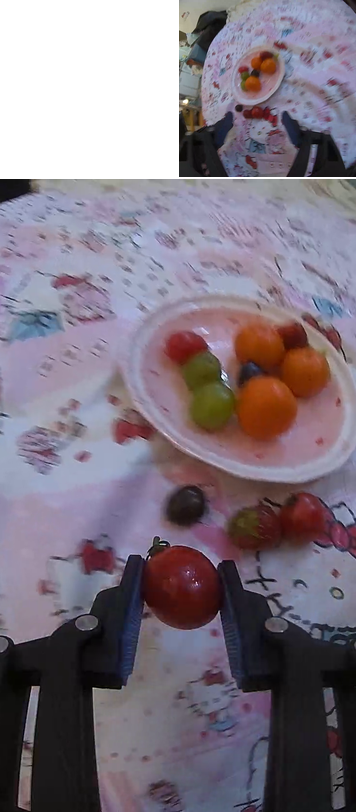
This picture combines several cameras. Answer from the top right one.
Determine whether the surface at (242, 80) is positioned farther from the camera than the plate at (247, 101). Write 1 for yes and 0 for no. 1
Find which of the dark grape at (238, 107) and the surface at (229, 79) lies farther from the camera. surface at (229, 79)
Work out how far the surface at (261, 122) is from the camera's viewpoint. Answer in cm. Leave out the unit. 20.3
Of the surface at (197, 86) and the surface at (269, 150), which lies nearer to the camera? surface at (269, 150)
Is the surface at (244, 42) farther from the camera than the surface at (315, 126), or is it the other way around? surface at (244, 42)
